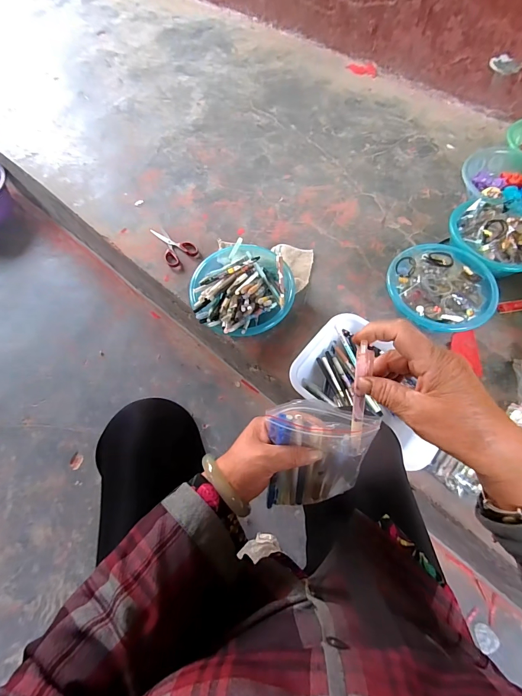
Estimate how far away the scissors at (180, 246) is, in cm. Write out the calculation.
Edges: (153, 229), (174, 269)
Real size across the line of sight ≈ 12.0 cm
Size in pixels = √((174 - 153)² + (269 - 229)²) = 45 px
Focal length ≈ 340 px
Depth = focal length × real size / size in pixels = 340 × 12.0 / 45 = 90.7 cm
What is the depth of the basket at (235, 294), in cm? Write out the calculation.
Edges: (188, 289), (295, 289)
Real size across the line of sight ≈ 23.9 cm
Size in pixels = 295 - 188 = 107 px
Depth = focal length × real size / size in pixels = 340 × 23.9 / 107 = 75.9 cm
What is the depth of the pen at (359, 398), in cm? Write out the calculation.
Edges: (366, 342), (357, 447)
Real size across the line of sight ≈ 9.7 cm
Size in pixels = √((366 - 357)² + (447 - 342)²) = 105 px
Depth = focal length × real size / size in pixels = 340 × 9.7 / 105 = 31.4 cm
